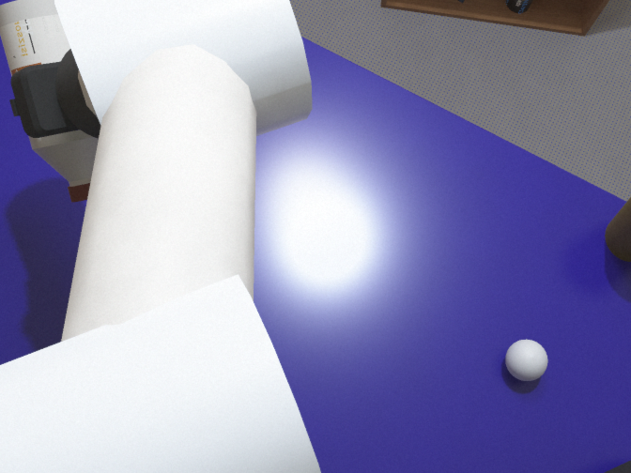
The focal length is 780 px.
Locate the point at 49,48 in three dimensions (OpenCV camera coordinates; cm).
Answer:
(-20.6, -14.6, 61.1)

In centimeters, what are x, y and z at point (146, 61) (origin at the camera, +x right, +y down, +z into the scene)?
(-8.7, -9.1, 40.6)

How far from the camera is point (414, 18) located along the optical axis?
2046 mm

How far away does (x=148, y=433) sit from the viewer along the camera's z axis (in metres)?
0.273

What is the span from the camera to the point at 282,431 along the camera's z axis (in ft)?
0.914

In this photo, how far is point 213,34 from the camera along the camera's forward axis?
0.414 metres

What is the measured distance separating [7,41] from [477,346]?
1.751 feet

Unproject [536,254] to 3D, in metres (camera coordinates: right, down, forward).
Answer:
(0.247, 0.020, 0.857)

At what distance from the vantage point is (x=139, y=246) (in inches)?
13.08

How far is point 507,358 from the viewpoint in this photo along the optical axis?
2.600ft

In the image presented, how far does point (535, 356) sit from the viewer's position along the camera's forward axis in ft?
2.549

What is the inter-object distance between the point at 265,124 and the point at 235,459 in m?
0.229

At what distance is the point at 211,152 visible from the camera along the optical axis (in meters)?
0.374

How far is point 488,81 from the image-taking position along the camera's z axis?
2.000 meters
